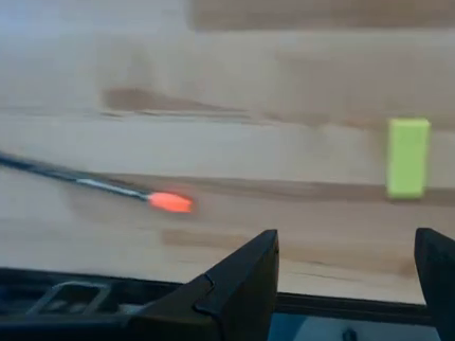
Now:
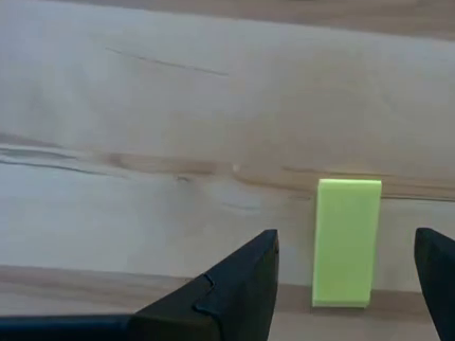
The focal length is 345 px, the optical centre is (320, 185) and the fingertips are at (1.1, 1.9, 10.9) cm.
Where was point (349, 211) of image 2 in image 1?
[409, 140]
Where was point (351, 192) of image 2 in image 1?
[410, 129]
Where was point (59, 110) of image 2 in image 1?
[241, 90]
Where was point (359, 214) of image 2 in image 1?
[415, 142]
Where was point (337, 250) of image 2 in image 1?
[402, 162]
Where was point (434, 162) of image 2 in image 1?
out of view
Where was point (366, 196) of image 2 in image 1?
[419, 131]
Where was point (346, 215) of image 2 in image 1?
[406, 143]
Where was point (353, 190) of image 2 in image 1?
[411, 128]
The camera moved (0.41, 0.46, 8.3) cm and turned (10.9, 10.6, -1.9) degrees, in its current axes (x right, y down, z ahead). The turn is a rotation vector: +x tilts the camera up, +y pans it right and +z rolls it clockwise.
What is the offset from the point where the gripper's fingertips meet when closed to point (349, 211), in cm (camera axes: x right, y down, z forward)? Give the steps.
Same point in image 1: (409, 140)
Lens distortion: small
Without the rotation = (409, 140) rotated by (-10.9, -10.6, 1.9) degrees = (343, 208)
Disparity in x = 343 - 349 = -6 px, too small to triangulate
Estimated depth ≈ 11.5 cm
Right of the camera = (x - centre x) · depth / focal length = (349 - 320) · 11.5 / 345 = 1.0 cm
Down from the camera = (y - centre y) · depth / focal length = (211 - 185) · 11.5 / 345 = 0.9 cm
Offset = (right, down, depth) - fingertips = (1.0, 0.9, 11.5) - (1.1, 1.9, 10.9) = (-0.1, -1.0, 0.6) cm
Between the fingers? maybe
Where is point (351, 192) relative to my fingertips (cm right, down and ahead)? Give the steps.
Same point in image 1: (410, 129)
Lens distortion: small
Without the rotation = (410, 129) rotated by (-10.9, -10.6, 1.9) degrees = (344, 198)
Disparity in x = 344 - 351 = -7 px, too small to triangulate
Estimated depth ≈ 11.3 cm
Right of the camera = (x - centre x) · depth / focal length = (351 - 320) · 11.3 / 345 = 1.0 cm
Down from the camera = (y - centre y) · depth / focal length = (192 - 185) · 11.3 / 345 = 0.2 cm
Offset = (right, down, depth) - fingertips = (1.0, 0.2, 11.3) - (1.1, 1.9, 10.9) = (-0.1, -1.7, 0.4) cm
Between the fingers? maybe
